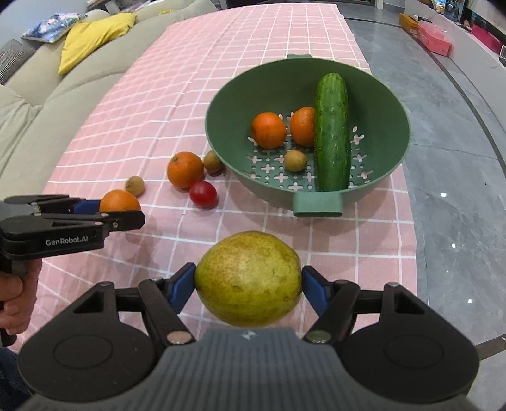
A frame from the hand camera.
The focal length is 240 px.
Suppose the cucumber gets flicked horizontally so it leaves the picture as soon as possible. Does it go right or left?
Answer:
Right
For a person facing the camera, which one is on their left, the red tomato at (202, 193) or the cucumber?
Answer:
The cucumber
